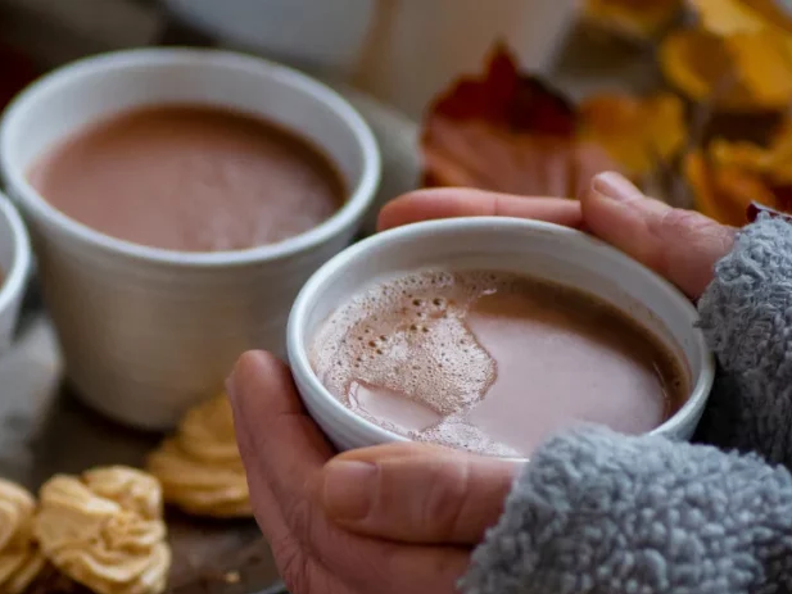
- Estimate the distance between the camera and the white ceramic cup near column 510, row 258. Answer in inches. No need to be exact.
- 17 inches.
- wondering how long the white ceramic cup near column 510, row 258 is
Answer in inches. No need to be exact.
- 3 inches.
